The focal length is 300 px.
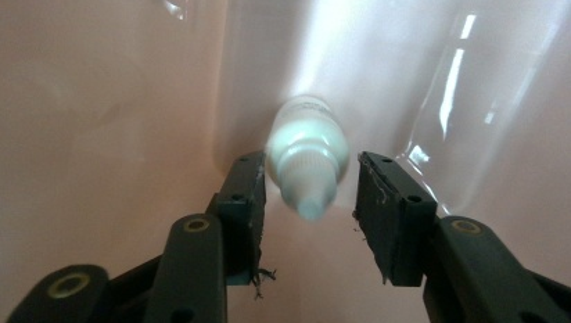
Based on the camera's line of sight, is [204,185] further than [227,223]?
Yes

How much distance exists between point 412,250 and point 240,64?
0.361 ft

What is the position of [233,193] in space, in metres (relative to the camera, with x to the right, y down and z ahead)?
(-0.014, 0.009, 0.081)

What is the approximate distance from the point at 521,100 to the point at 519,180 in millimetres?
38

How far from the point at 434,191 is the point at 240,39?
12.6 cm

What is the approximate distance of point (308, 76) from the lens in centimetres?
14.4

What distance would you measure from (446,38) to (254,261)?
0.413 ft

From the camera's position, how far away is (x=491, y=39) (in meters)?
0.132

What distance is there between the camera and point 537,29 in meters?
0.130

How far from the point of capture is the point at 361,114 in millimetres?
149

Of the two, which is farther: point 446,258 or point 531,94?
point 531,94

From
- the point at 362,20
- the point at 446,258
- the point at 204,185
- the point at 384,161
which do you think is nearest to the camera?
the point at 446,258

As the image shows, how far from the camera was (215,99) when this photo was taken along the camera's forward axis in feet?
0.493

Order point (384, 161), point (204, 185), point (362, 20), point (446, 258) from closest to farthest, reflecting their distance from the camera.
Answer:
point (446, 258) → point (384, 161) → point (362, 20) → point (204, 185)

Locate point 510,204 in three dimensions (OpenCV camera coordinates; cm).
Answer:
(11.0, 2.1, 14.8)

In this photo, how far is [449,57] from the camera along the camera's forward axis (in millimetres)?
136

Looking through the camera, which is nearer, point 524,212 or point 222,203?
point 222,203

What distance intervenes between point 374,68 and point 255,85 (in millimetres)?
57

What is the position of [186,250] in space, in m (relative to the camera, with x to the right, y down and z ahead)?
(-0.021, 0.019, 0.063)

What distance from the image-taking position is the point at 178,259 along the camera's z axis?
0.197 feet

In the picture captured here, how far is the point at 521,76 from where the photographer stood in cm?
13.7

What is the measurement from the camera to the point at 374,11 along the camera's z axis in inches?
5.17

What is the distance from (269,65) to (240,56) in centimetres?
1.4
